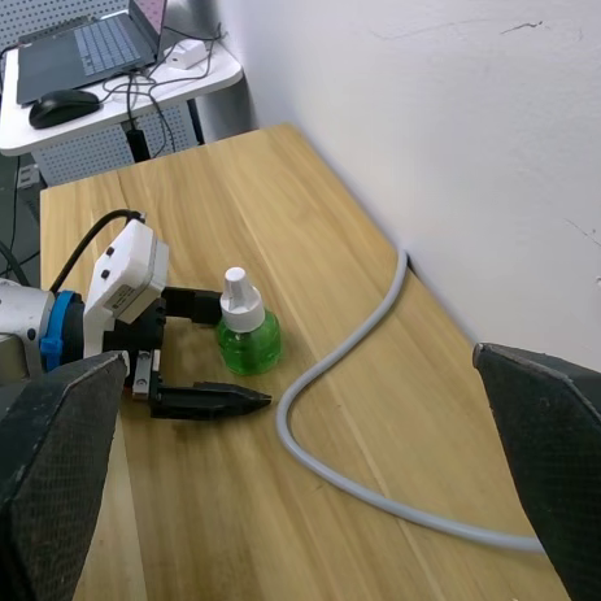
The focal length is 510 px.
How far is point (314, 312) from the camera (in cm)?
39.2
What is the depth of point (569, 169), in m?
0.246
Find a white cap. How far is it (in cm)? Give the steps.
Pixel: (243, 312)
Endpoints: (237, 268), (245, 331)
Size in the image = √((245 - 237)² + (331 - 268)²) = 64 px
Real size ≈ 4.4 cm
Depth = focal length × real size / size in the image = 510 × 4.4 / 64 = 35.1 cm
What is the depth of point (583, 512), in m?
0.071
